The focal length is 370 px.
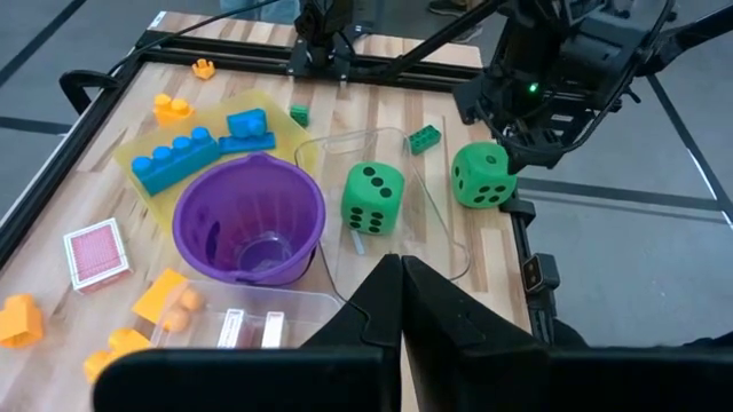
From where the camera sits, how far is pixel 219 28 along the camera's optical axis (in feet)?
2.79

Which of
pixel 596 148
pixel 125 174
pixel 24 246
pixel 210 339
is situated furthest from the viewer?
pixel 596 148

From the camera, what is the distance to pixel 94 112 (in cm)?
65.4

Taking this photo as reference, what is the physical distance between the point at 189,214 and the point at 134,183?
21.6cm

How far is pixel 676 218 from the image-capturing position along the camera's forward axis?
5.746 ft

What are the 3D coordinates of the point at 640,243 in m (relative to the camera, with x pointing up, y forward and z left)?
(-0.150, 1.652, -1.223)

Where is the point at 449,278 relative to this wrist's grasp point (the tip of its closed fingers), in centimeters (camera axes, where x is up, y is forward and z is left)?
(-8.2, 43.4, -10.8)

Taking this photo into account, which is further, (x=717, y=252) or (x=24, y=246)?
(x=717, y=252)

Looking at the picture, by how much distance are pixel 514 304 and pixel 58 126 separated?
7.135ft

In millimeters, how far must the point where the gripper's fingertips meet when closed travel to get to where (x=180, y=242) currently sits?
343

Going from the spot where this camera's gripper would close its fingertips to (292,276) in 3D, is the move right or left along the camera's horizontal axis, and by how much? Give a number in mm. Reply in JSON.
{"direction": "left", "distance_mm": 97}

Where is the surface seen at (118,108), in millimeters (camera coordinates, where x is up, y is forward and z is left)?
(189, 682, 464)

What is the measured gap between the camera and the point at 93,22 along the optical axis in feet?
7.42

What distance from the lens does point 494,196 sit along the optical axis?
0.59 m

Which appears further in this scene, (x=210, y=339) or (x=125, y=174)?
(x=125, y=174)

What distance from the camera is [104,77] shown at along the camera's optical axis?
672mm

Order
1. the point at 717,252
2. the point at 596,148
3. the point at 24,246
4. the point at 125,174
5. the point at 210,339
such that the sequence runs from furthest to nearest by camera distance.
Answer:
the point at 596,148 > the point at 717,252 > the point at 125,174 > the point at 24,246 > the point at 210,339

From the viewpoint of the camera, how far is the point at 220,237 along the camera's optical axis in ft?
1.58

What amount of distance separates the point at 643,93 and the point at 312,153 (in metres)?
2.56

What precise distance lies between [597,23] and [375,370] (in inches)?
16.79

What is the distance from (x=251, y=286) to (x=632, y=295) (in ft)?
5.40

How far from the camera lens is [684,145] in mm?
2058

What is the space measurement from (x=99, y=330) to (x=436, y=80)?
72.6cm

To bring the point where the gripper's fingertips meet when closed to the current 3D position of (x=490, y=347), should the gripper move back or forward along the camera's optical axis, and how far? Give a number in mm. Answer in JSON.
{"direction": "back", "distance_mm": 53}

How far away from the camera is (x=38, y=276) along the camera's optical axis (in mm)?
491

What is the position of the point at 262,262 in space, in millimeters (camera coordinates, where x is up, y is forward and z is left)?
(-74, 518, 148)

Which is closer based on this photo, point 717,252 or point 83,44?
point 717,252
